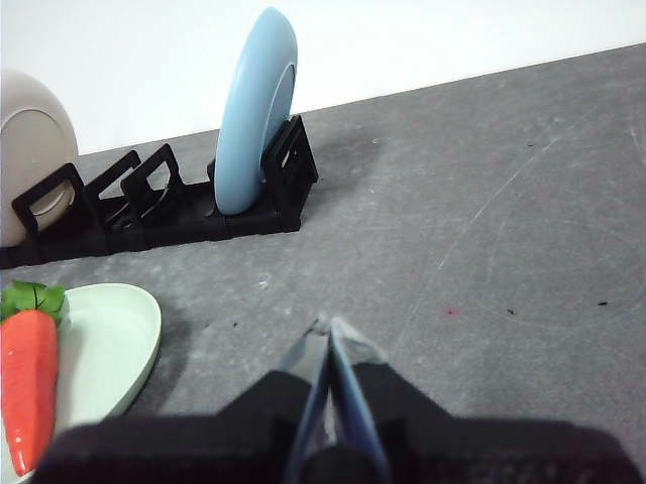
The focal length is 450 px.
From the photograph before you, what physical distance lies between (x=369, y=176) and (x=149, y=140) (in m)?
0.535

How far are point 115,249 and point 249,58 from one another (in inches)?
10.50

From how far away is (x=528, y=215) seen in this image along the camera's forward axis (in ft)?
1.211

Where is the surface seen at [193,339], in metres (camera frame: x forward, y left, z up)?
(0.343, 0.104, -0.075)

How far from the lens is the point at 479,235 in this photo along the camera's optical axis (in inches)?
14.28

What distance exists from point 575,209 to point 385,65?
460 millimetres

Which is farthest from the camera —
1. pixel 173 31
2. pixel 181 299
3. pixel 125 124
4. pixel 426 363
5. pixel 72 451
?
pixel 125 124

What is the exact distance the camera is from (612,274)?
0.292m

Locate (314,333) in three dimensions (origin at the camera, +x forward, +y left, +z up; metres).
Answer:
(0.116, 0.004, -0.024)

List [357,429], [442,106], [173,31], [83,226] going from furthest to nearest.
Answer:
1. [173,31]
2. [442,106]
3. [83,226]
4. [357,429]

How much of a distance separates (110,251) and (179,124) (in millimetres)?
409

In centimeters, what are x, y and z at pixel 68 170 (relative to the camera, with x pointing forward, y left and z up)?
(55.2, 31.7, 8.4)

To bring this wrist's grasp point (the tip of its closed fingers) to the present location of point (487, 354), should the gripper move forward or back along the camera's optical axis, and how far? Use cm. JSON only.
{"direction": "forward", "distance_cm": 13.2}

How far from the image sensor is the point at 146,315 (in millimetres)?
353

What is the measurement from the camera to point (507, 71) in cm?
69.2

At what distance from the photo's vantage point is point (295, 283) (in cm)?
36.9

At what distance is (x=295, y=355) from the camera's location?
0.340 feet

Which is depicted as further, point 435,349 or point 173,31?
point 173,31

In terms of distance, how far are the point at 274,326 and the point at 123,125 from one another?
68.0 centimetres

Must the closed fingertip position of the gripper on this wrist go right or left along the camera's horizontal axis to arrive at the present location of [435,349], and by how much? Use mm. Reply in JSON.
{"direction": "right", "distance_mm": 64}

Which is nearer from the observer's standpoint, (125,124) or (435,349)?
(435,349)

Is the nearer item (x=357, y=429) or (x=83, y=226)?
(x=357, y=429)

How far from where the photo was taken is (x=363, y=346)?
0.357ft

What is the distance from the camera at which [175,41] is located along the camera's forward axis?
2.480ft

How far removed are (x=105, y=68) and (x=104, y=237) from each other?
453mm

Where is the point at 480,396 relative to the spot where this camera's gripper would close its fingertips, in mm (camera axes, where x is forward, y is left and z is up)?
(110, -80, -58)

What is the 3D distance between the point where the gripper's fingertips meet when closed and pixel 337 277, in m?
0.229
